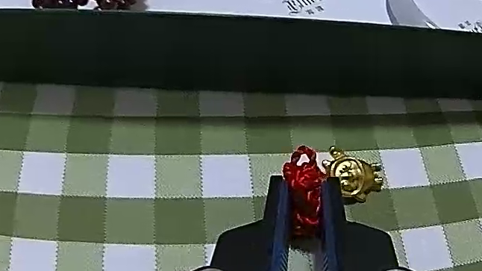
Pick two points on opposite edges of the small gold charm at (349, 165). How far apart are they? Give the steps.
True size ~ 1.8 cm
Edge pixels: (338, 148), (369, 195)
Size in pixels = sqrt((369 - 338)**2 + (195 - 148)**2) = 56 px
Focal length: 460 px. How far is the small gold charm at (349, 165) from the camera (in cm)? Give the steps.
Distance = focal length * true size / size in pixels = 460 * 1.8 / 56 = 14.8 cm
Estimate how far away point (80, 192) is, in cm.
12.1
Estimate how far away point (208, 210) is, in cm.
12.6
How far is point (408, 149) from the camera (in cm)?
15.2
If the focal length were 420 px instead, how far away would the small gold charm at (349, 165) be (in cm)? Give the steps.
Distance = focal length * true size / size in pixels = 420 * 1.8 / 56 = 13.5 cm
